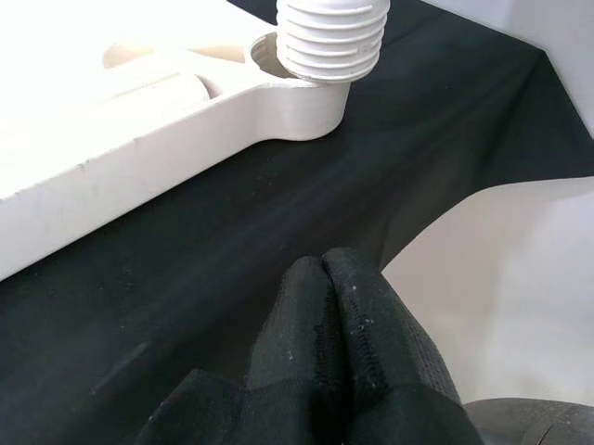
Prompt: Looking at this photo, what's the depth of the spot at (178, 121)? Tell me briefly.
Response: The camera is separated from the spot at (178, 121) by 196 millimetres.

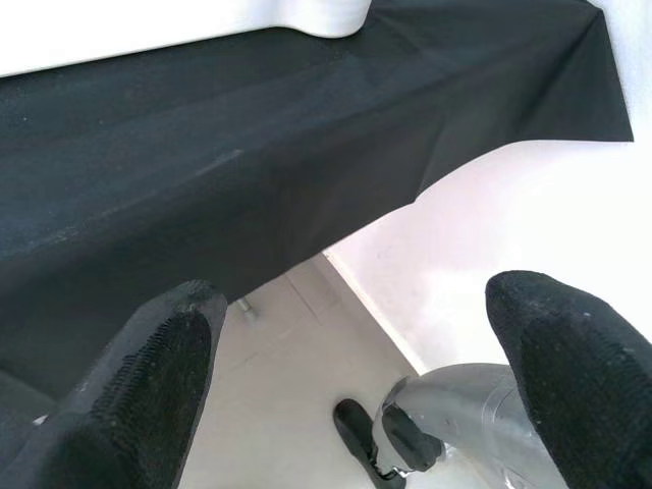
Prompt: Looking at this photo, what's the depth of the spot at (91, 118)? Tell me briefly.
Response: The camera is separated from the spot at (91, 118) by 193 millimetres.

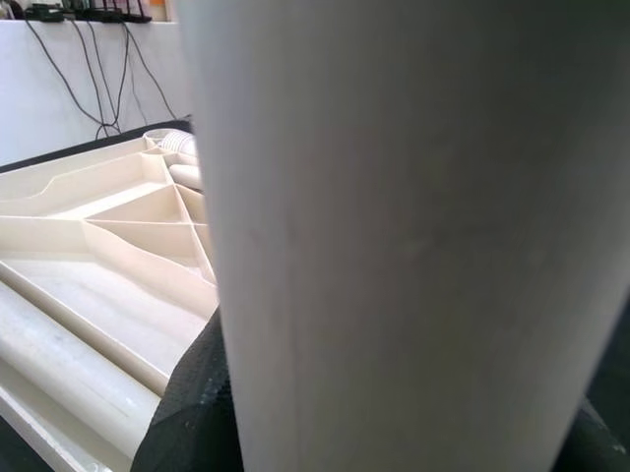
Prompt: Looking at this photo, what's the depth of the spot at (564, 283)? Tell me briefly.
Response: The camera is separated from the spot at (564, 283) by 55 millimetres.

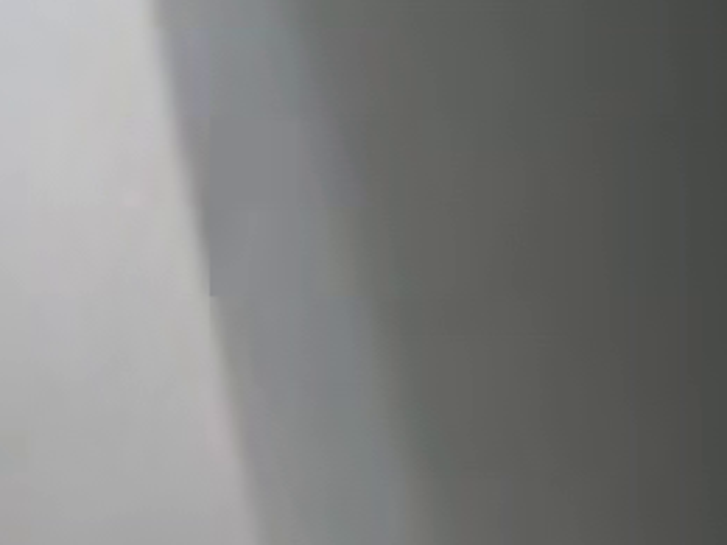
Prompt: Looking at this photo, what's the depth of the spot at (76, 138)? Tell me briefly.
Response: The camera is separated from the spot at (76, 138) by 335 millimetres.

